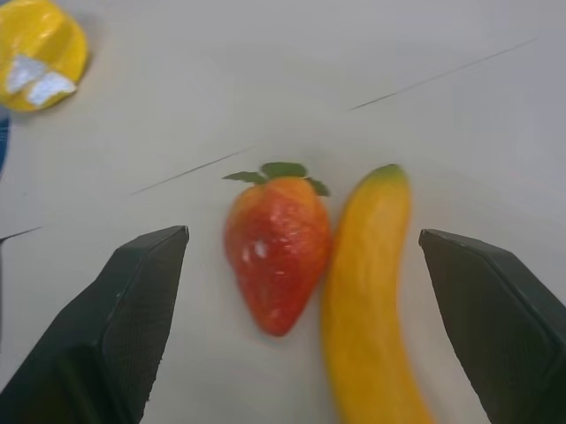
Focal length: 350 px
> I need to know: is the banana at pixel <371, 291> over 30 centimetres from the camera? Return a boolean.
false
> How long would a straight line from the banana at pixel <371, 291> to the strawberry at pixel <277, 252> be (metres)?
approximately 0.049 metres
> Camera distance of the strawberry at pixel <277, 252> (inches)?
approximately 6.9 inches
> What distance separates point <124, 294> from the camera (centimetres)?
approximately 6.2 centimetres
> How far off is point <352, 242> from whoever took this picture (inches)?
approximately 6.7 inches
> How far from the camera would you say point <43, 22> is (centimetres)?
approximately 29.6 centimetres
